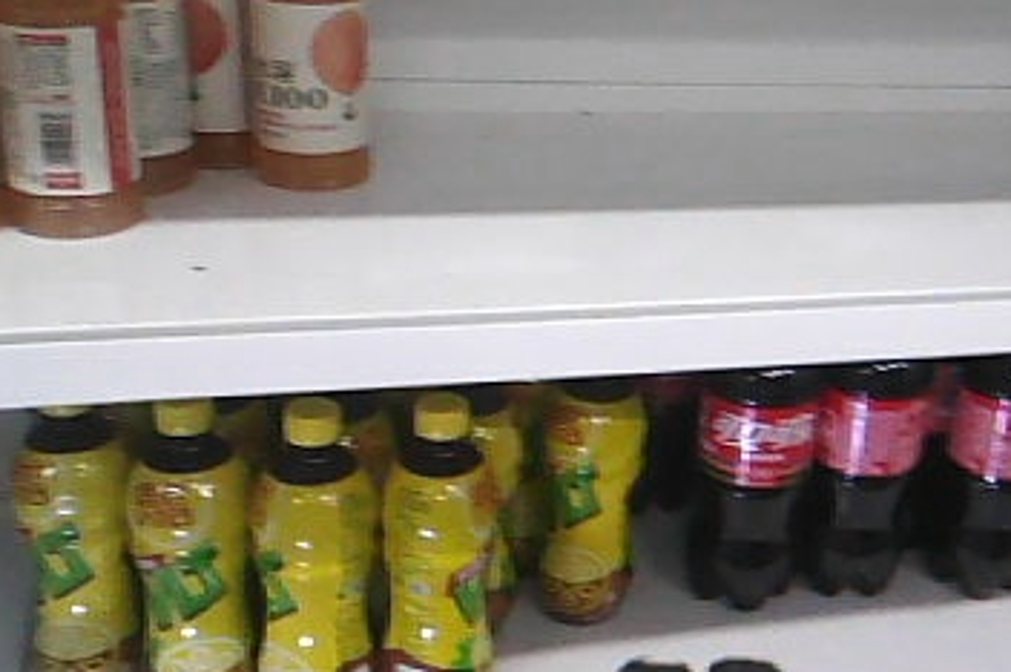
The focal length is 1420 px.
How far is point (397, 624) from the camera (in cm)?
81.8
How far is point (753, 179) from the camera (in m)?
0.891
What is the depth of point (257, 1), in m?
0.760
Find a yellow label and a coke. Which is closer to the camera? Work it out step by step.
Yellow label: pixel (438, 521), depth ≈ 78.3 cm
Coke: pixel (756, 414), depth ≈ 90.9 cm
Comparison: 78.3 < 90.9
Closer to the camera: yellow label
